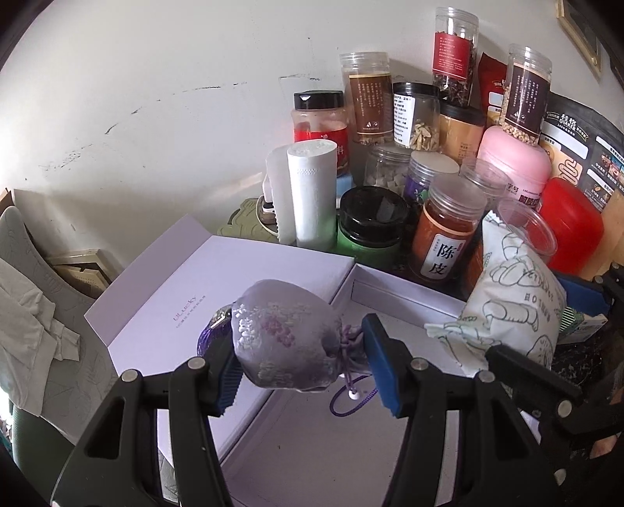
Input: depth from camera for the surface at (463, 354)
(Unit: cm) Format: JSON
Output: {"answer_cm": 11.0}
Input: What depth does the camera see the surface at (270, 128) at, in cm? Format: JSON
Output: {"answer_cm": 30.1}
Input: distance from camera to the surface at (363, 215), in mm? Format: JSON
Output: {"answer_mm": 224}
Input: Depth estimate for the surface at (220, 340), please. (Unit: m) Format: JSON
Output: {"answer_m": 0.092}
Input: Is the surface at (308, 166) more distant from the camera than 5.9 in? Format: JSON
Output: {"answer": true}
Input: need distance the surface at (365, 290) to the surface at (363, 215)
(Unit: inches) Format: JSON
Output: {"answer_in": 2.8}
